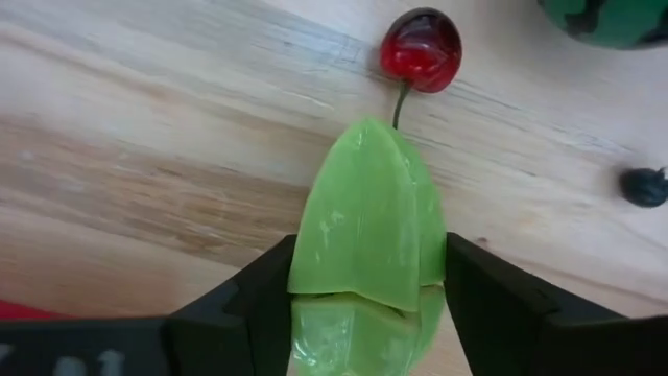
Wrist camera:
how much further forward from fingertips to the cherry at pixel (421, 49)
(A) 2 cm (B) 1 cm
B
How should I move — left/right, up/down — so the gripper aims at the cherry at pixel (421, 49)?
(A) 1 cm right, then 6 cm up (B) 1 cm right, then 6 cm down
A
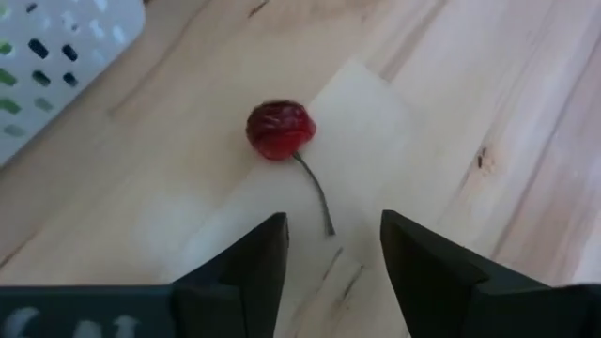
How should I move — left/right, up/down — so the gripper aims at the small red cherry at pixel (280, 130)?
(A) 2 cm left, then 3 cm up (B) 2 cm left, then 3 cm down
A
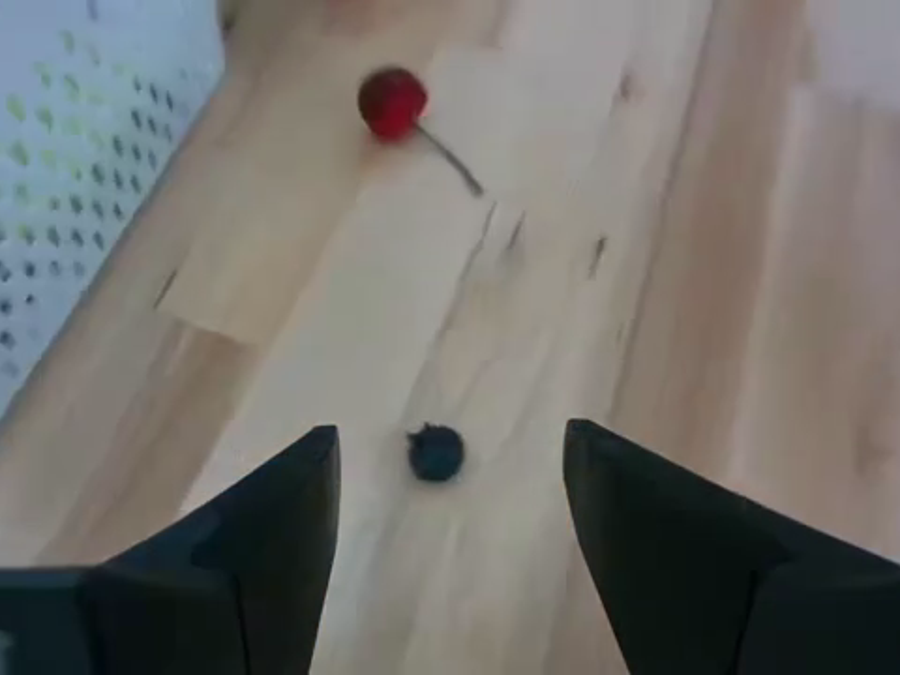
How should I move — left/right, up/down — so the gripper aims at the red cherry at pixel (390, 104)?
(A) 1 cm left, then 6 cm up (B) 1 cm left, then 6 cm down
A
